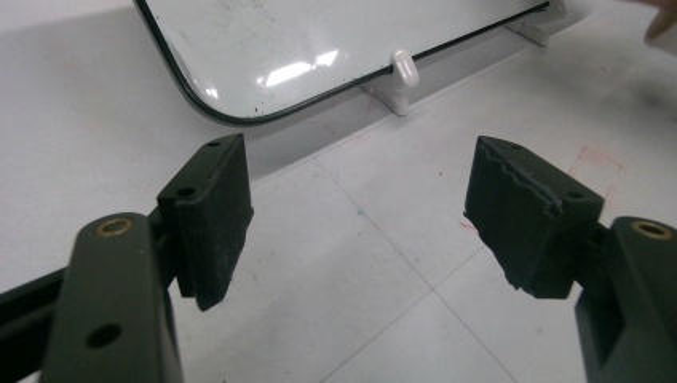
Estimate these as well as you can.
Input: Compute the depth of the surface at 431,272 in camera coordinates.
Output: Roughly 16.2 centimeters.
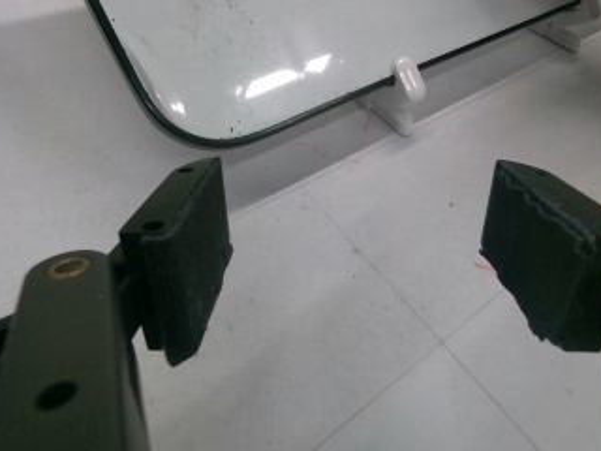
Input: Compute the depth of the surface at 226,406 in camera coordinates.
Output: Roughly 13.7 centimeters.
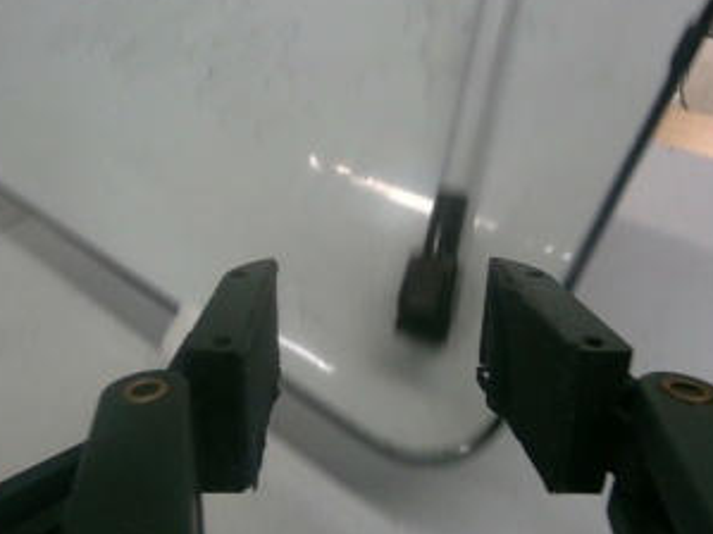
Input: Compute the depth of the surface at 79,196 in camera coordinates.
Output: Roughly 23.2 centimeters.
